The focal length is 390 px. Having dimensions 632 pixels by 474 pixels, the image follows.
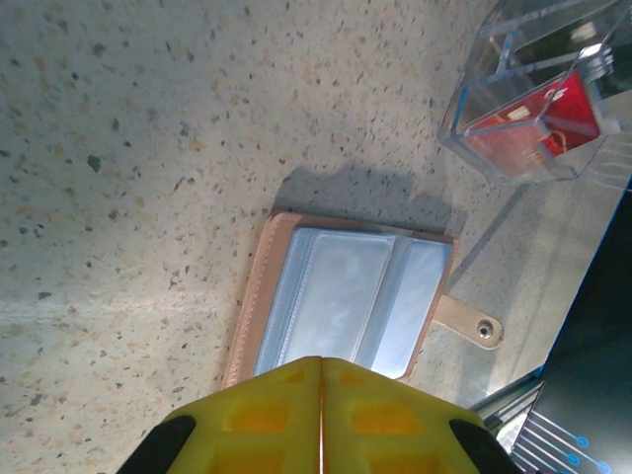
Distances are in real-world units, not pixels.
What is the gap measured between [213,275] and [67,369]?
0.176 ft

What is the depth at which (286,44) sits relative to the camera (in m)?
0.130

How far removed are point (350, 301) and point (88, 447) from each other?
118 millimetres

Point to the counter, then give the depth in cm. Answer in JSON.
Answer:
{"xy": [128, 197], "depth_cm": 11.4}

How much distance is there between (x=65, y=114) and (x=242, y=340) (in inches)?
3.92

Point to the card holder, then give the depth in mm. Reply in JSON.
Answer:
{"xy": [346, 296], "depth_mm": 183}

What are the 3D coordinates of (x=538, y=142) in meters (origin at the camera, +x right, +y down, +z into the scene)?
(0.119, -0.050, 0.203)

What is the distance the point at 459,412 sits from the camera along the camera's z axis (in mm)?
64

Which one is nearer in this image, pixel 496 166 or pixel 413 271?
pixel 413 271

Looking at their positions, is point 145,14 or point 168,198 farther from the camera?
point 168,198

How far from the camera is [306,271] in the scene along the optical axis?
15.9cm

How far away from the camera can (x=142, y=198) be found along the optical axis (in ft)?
0.381

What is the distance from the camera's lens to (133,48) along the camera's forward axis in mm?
101

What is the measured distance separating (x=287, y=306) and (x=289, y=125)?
0.072 meters

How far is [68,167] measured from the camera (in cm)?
10.0

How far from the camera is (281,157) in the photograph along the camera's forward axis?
0.145m

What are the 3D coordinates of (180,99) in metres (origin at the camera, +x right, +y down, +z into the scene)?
(-0.040, -0.041, 0.113)

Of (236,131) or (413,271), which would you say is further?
(413,271)

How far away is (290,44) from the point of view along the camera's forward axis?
0.429 ft
